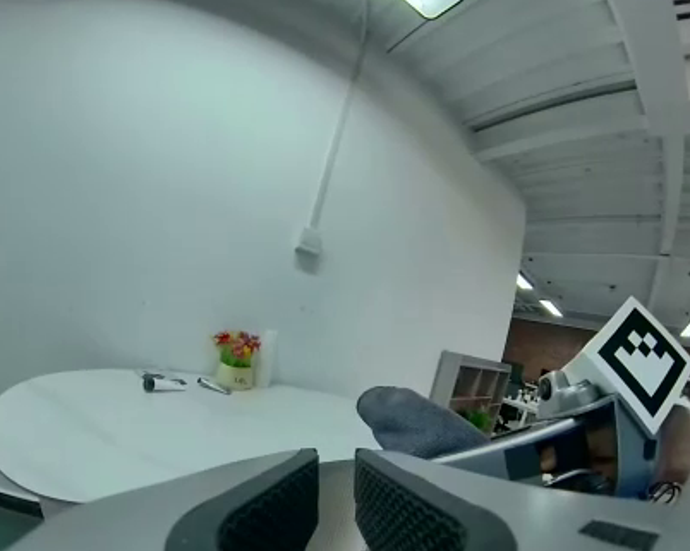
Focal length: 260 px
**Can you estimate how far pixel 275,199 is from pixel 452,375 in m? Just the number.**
1.32

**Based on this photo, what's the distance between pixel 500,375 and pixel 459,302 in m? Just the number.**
0.72

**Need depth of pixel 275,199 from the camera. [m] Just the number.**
0.98

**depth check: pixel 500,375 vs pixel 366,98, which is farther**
pixel 500,375

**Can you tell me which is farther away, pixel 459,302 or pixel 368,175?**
pixel 459,302

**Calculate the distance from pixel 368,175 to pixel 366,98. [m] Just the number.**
0.42

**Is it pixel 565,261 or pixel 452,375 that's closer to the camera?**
pixel 452,375

